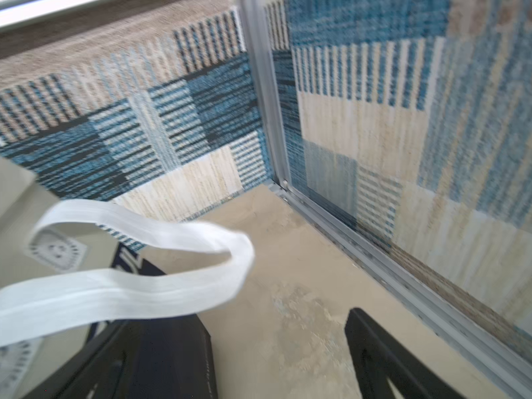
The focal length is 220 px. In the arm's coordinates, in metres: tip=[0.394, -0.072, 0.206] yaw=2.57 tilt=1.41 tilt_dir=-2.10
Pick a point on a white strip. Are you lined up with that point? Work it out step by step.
White strip: pixel (41, 306)
Spot straight below the gripper: below the picture
Offset right in the picture ≈ -0.070 m
Offset up in the picture ≈ -0.001 m
Picture right, in the arm's axes = (cos(yaw), sin(yaw)) = (cos(2.57), sin(2.57)) = (-0.841, 0.541)
Picture up, in the arm's axes = (-sin(yaw), cos(yaw)) = (-0.541, -0.841)
Move = offset right × picture right + offset up × picture up = -0.070 × (-0.841, 0.541) + (-0.001) × (-0.541, -0.841) = (0.059, -0.037) m
Goal = tip + move = (0.394, -0.072) + (0.059, -0.037) = (0.453, -0.109) m
Length of the move = √(0.059² + (-0.037)²) = 0.070 m
Lined up (within 0.02 m)? 0.070 ≥ 0.02, so no
